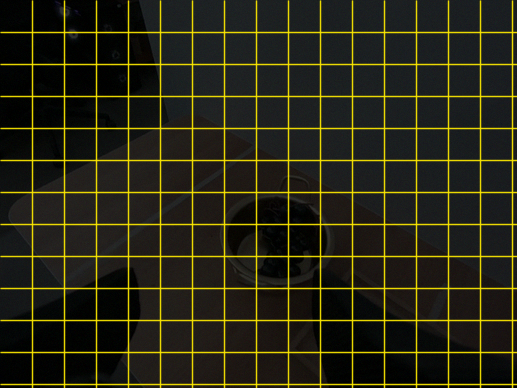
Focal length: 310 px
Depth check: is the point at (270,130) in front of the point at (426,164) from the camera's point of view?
nope

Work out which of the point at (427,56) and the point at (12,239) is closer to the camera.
Out of the point at (427,56) and the point at (12,239), closest to the camera is the point at (427,56).

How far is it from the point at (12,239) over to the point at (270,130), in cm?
The 3D distance between the point at (12,239) and the point at (270,130) comes to 135.3 cm.

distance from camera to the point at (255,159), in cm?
The point at (255,159) has a depth from the camera of 68.1 cm.

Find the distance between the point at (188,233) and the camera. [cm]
In this image, the depth of the point at (188,233) is roughly 53.8 cm.

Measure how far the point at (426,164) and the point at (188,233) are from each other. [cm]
A string stretched from the point at (426,164) to the point at (188,233) would measure 39.4 cm.

